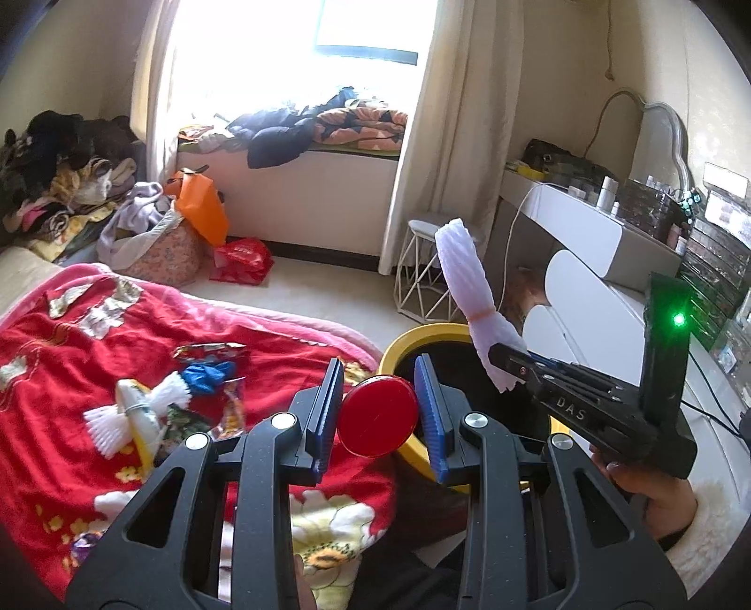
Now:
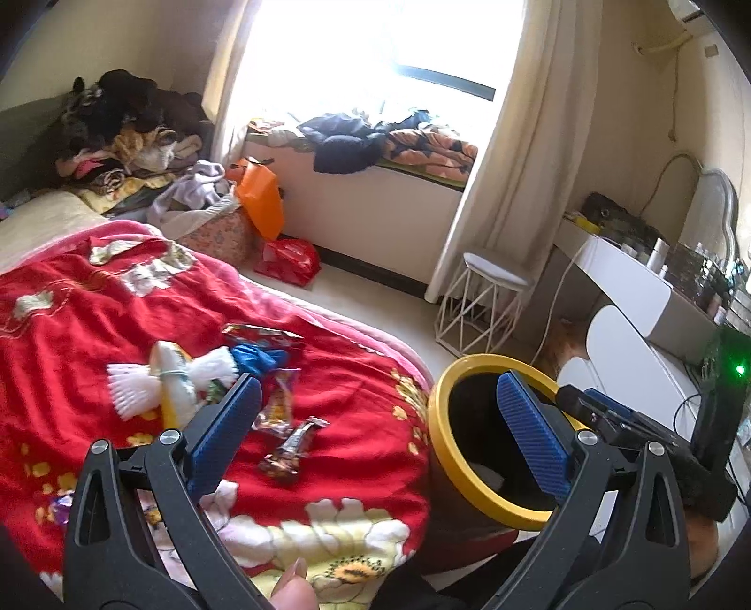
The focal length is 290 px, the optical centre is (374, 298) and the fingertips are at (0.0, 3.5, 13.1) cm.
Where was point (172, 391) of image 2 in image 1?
[138, 424]
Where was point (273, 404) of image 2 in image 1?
[227, 414]
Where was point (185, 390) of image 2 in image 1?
[148, 420]
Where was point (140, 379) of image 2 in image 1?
[112, 418]
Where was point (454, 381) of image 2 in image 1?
[397, 359]
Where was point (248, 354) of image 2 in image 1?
[197, 373]
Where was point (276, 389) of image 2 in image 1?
[227, 400]
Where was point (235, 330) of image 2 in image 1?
[184, 352]
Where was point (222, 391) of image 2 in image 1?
[179, 413]
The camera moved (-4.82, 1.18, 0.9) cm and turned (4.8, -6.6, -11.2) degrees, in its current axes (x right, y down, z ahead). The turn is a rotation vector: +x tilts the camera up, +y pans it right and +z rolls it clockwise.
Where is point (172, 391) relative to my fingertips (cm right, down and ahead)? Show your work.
Match in image 1: (138, 424)
Lens distortion: too large to triangulate
Depth by eye ≈ 18.9 cm
Right of the camera ≈ -16.9 cm
Down from the camera ≈ 7.8 cm
From the fingertips = (right, down, depth) − fingertips = (-16.9, 7.8, 18.9) − (0.0, 3.5, 13.1) = (-16.9, 4.3, 5.8) cm
Would closing now pinch that exact spot? no
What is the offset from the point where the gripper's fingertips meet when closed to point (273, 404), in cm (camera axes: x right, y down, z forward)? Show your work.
Match in image 1: (227, 414)
Lens distortion: too large to triangulate
Depth by eye ≈ 25.3 cm
Right of the camera ≈ -9.8 cm
Down from the camera ≈ 10.1 cm
From the fingertips = (right, down, depth) − fingertips = (-9.8, 10.1, 25.3) − (0.0, 3.5, 13.1) = (-9.8, 6.6, 12.2) cm
Would closing now pinch that exact spot? no
